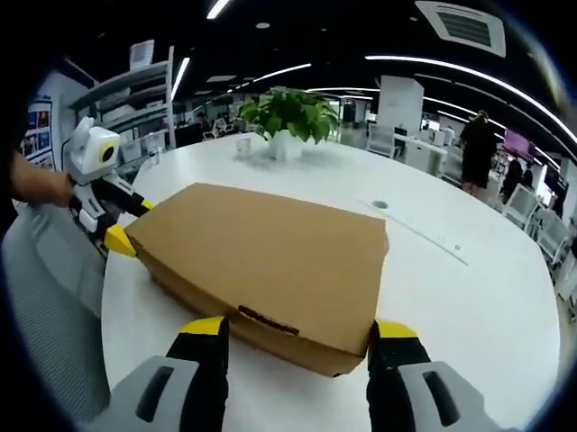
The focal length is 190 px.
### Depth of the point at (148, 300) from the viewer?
That's 19.3 cm.

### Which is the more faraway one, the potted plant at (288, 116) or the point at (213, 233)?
It's the potted plant at (288, 116).

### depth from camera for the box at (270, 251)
It's roughly 14.4 cm from the lens.

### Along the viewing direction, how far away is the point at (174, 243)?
Estimated at 14.9 cm.

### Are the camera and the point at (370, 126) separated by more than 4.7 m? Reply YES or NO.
NO.

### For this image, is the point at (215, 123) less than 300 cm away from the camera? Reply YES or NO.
NO.

